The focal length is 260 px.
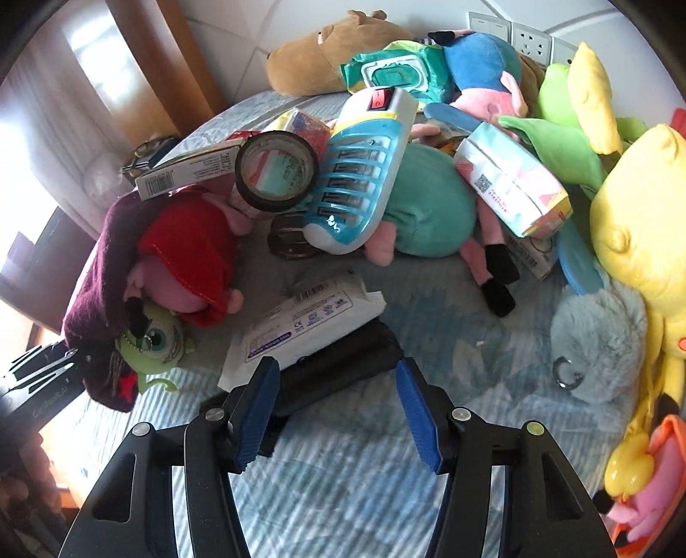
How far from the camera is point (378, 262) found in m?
0.16

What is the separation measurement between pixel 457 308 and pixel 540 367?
8.4cm

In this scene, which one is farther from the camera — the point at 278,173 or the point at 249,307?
the point at 249,307

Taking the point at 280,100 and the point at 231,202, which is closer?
the point at 231,202

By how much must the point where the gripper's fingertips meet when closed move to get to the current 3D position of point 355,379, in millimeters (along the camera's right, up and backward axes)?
(10, -20, -39)

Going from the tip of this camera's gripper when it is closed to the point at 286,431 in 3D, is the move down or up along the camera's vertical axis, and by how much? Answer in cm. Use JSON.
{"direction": "down", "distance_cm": 6.4}

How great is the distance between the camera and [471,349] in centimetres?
17.2

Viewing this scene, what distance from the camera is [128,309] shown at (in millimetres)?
136

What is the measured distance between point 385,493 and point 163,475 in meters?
0.15

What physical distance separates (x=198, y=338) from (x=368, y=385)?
0.520 ft

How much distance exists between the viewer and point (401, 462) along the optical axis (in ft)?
0.49

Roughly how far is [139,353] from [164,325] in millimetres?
31

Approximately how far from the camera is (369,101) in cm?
13.3

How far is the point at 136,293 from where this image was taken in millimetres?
143

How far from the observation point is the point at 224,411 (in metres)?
0.07

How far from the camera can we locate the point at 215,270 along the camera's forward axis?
0.532 ft

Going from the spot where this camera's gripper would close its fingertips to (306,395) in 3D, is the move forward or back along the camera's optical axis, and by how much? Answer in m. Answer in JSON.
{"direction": "forward", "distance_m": 0.033}

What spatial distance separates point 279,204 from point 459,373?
0.17m

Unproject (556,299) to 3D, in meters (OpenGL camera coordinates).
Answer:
(0.188, -0.005, -0.170)

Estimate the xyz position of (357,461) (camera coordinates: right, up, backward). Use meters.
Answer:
(0.014, -0.114, -0.155)

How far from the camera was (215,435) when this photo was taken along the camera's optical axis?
0.212ft

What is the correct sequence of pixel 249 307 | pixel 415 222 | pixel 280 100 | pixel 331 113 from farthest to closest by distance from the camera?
pixel 280 100, pixel 331 113, pixel 249 307, pixel 415 222

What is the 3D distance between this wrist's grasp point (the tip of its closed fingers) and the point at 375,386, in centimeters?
6.1

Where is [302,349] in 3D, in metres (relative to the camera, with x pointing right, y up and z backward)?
(-0.021, -0.032, -0.151)

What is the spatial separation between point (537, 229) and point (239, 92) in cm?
78.1

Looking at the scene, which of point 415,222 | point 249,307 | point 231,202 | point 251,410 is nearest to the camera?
point 251,410

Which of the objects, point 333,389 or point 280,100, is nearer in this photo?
point 333,389
